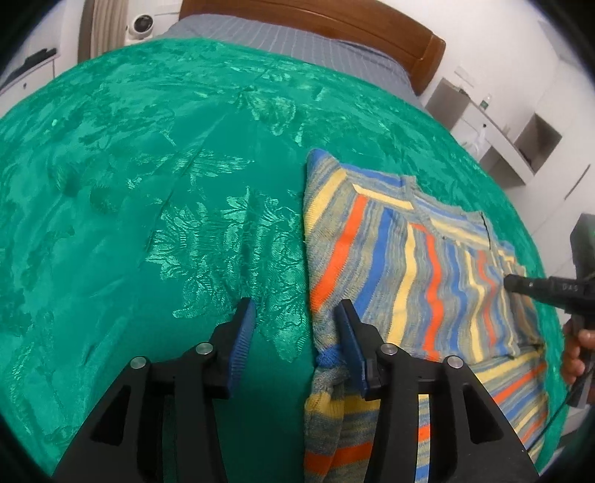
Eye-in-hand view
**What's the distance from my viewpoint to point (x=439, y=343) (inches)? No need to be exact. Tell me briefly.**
Point (x=439, y=343) sits about 5 inches away.

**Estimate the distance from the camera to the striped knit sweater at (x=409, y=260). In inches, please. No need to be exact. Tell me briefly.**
About 6 inches.

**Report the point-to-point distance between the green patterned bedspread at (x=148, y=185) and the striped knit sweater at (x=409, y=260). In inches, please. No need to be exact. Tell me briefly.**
Close to 8 inches.

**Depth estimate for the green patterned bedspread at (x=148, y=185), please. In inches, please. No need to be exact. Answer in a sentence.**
The camera is 5 inches from the green patterned bedspread at (x=148, y=185).

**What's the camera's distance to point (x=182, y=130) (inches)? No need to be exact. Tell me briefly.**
The depth is 7 inches.

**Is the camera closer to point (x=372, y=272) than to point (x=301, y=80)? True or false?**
true

